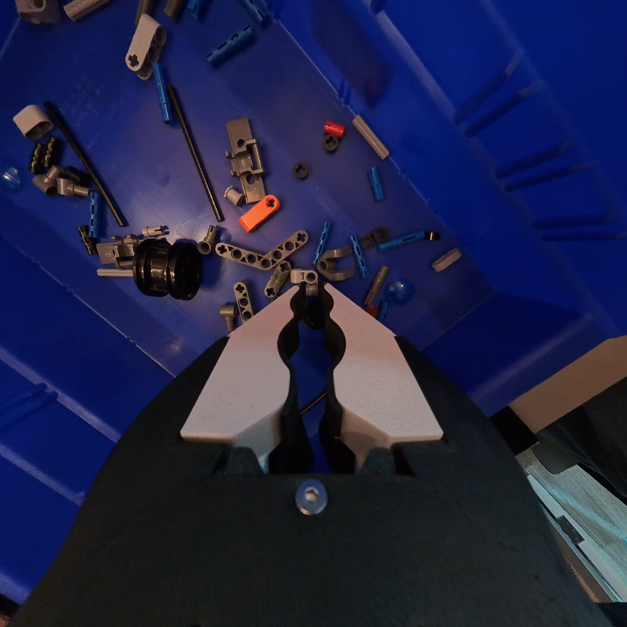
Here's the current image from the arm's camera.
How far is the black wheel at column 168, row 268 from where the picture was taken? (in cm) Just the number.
12.6
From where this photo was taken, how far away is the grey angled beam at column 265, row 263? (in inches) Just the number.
5.9
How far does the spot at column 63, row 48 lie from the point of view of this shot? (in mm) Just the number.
126
